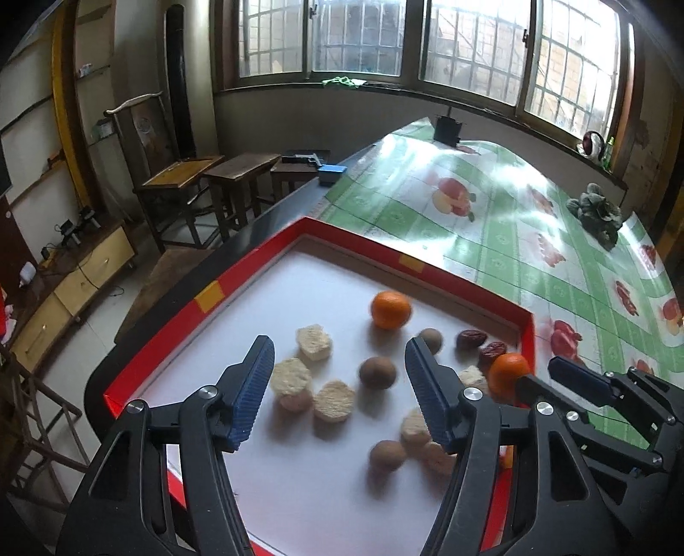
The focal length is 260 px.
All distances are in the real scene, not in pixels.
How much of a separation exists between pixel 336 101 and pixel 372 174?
1.221 metres

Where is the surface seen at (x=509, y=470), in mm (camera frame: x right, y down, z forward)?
(112, 126, 111)

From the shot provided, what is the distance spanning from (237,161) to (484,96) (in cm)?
141.3

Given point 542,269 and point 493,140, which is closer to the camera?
point 542,269

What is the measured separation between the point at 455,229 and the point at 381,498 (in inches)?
13.16

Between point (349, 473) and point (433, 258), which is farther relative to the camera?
point (433, 258)

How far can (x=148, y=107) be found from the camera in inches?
38.17

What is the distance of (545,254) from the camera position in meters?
0.319

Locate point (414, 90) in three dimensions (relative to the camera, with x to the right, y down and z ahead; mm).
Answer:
(401, -1008, 1102)

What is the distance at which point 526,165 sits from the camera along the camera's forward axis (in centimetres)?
50.6

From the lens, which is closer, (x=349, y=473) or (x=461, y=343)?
(x=349, y=473)

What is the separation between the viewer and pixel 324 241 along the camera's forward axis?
11.35 inches

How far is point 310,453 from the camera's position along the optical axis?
140mm

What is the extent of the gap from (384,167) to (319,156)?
1.049 meters

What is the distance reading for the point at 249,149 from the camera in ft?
5.338

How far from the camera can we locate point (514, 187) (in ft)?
1.428

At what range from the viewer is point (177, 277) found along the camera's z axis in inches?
24.88

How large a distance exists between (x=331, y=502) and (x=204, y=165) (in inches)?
60.40

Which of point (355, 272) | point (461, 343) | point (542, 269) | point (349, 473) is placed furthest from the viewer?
point (542, 269)

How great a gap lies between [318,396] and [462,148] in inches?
21.77

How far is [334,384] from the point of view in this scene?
0.521ft

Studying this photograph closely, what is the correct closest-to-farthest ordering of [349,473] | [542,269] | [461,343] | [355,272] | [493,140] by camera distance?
[349,473] → [461,343] → [355,272] → [542,269] → [493,140]

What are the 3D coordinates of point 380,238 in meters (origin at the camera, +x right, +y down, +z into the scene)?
(0.050, -0.049, 0.314)
